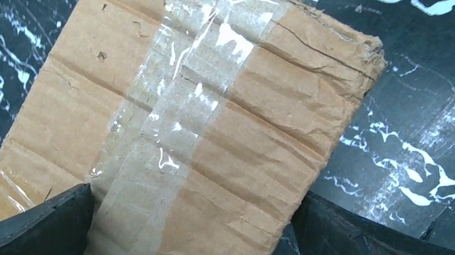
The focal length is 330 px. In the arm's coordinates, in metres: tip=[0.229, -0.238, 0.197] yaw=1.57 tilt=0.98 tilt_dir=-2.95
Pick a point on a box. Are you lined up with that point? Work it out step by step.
Box: at (203, 83)
Spot straight below the gripper: (191, 193)
Gap right in the image ≈ 0.012 m
Gap up in the image ≈ 0.043 m
Image right, in the arm's axes = (cos(yaw), sin(yaw)) = (cos(1.57), sin(1.57)) = (0.001, 1.000)
Image up, in the arm's axes = (-sin(yaw), cos(yaw)) = (-1.000, 0.001)
Move = gap right × image right + gap up × image up = 0.012 × (0.001, 1.000) + 0.043 × (-1.000, 0.001) = (-0.043, 0.012) m
Target = tip + move = (0.229, -0.238) + (-0.043, 0.012) = (0.186, -0.226) m
Length of the move = √((-0.043)² + 0.012²) = 0.045 m
Lined up (within 0.02 m)? 0.045 ≥ 0.02, so no
